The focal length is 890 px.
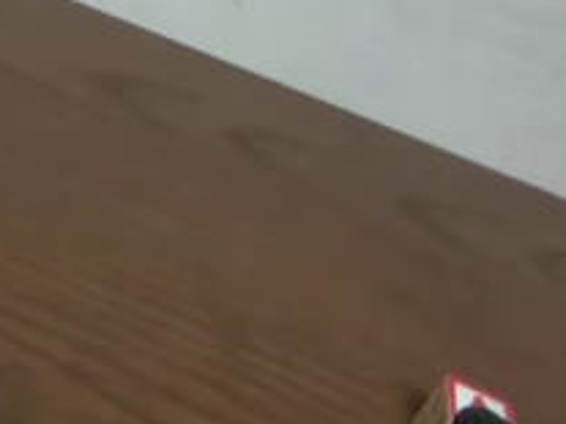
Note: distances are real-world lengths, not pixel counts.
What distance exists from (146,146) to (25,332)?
0.169 m

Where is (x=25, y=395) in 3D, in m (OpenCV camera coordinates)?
(-0.092, 0.065, 0.312)

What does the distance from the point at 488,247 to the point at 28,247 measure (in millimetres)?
297

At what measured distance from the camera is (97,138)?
46.5 centimetres

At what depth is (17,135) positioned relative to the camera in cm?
43.5

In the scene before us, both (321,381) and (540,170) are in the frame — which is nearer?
(321,381)

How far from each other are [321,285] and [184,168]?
9.7 cm

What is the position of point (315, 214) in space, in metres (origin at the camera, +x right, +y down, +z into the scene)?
(0.016, 0.001, 0.504)

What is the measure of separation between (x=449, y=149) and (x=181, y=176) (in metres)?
0.251

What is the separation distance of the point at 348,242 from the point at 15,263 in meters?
0.198

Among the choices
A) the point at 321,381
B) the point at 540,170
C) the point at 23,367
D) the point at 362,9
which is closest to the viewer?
the point at 23,367

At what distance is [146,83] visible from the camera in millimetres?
540

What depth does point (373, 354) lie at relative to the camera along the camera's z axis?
1.398 feet

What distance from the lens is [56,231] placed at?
0.390 meters

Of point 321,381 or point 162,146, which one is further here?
point 162,146

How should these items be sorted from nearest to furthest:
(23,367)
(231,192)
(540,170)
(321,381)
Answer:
1. (23,367)
2. (321,381)
3. (231,192)
4. (540,170)

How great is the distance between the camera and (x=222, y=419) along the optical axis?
34.8cm

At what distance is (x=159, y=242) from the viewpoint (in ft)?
1.372

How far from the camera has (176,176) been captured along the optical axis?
471mm

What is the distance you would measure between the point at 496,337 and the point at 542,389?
0.034 meters

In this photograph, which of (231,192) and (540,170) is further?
(540,170)

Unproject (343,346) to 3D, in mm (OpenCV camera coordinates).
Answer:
(25, 60, 420)

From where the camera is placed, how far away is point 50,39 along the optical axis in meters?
0.532
